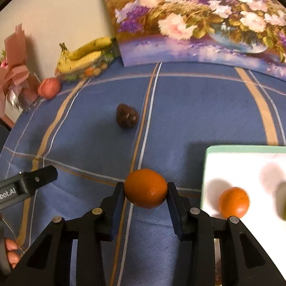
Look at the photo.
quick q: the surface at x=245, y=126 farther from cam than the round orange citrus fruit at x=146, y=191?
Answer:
yes
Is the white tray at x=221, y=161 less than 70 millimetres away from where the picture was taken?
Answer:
no
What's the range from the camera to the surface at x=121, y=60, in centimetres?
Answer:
about 35.2 centimetres
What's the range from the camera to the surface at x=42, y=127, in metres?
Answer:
about 0.278 metres
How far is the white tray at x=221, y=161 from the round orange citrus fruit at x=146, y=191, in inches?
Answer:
about 4.1 inches
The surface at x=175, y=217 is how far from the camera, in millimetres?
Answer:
about 77 millimetres
